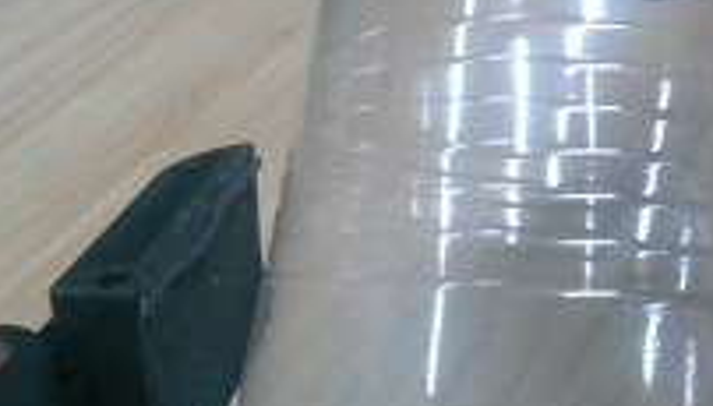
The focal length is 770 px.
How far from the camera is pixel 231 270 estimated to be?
0.089m

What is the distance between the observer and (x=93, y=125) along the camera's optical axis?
0.311 metres

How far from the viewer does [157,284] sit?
72 mm

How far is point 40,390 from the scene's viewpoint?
64 mm

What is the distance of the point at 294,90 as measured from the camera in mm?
310

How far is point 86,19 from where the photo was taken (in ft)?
1.214

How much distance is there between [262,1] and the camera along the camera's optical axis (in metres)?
0.361

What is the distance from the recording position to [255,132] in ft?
0.969

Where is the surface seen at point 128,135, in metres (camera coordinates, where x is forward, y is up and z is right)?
(0.303, 0.026, -0.087)

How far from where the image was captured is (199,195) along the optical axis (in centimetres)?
8.9
